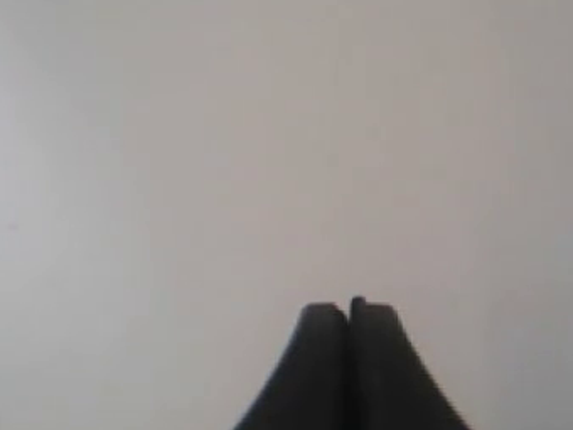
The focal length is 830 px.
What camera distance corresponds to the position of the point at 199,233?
272 millimetres

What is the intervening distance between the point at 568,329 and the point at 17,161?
196mm

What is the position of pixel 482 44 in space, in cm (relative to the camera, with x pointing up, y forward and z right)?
(6.5, 31.0, 7.5)

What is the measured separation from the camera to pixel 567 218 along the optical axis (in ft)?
0.84

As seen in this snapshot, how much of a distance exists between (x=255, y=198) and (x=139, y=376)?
0.07m

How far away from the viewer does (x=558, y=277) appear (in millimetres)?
244

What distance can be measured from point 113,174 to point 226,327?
7.7 centimetres

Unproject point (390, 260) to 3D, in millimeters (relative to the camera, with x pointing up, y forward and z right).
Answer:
(-14, 256, 32)

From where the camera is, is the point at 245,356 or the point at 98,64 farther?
the point at 98,64

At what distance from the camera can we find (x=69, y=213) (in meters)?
0.29

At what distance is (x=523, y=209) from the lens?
26.0cm

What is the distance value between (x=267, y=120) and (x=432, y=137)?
0.198 ft

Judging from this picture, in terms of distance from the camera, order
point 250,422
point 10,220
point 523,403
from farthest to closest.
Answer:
point 10,220 → point 523,403 → point 250,422

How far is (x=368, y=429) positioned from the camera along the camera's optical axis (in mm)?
87

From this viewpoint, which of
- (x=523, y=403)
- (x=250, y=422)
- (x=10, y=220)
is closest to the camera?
(x=250, y=422)

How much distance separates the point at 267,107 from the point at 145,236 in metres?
0.07

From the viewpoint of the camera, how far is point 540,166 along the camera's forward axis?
0.27m

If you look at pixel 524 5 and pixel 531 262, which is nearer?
pixel 531 262

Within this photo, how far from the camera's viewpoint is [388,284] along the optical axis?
0.823 ft

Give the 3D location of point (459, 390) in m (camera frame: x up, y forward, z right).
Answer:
(-0.047, 0.228, 0.047)

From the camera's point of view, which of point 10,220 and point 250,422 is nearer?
point 250,422

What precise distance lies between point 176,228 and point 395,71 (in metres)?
0.10

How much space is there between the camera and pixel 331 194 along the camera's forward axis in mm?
274
